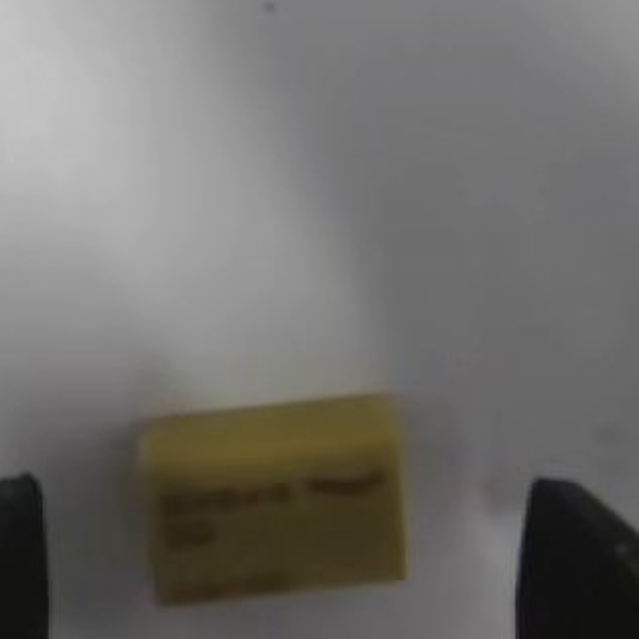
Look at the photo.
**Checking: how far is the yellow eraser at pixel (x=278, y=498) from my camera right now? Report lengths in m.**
around 0.121 metres

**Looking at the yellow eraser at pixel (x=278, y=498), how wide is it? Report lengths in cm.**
around 3.1 centimetres

